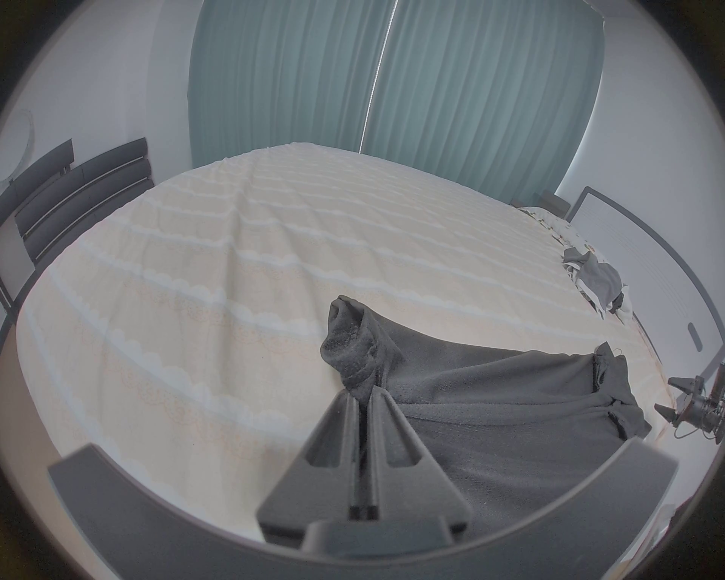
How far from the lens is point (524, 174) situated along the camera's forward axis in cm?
115.3

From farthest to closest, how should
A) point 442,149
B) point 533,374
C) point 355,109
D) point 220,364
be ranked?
point 442,149 > point 355,109 > point 533,374 > point 220,364

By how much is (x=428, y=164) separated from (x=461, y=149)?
10.75 inches

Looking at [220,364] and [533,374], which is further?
[533,374]

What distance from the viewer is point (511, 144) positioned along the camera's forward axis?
1.02 m

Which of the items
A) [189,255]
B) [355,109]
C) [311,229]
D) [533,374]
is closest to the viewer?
[533,374]

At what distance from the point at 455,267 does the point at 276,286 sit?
9.92 inches

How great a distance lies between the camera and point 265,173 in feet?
1.39

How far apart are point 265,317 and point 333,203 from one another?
270 millimetres

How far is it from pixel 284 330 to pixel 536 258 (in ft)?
2.11

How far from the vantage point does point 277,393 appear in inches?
4.65

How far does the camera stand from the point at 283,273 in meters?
0.20

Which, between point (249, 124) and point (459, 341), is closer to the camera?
point (459, 341)

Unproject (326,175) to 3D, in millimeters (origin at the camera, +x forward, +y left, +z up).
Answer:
(492, 97, 318)

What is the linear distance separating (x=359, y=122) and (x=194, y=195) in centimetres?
134.8

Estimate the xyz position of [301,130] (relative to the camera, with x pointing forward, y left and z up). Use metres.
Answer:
(1.192, 0.448, 1.198)

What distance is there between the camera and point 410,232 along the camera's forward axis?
33.2 cm

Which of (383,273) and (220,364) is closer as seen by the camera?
(220,364)

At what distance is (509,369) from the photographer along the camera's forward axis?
0.465ft

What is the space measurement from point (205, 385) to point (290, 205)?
294mm

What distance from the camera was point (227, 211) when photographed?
256 millimetres

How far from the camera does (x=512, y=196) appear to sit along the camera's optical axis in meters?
1.30

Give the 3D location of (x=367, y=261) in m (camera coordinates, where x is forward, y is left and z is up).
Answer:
(0.241, -0.008, 0.035)
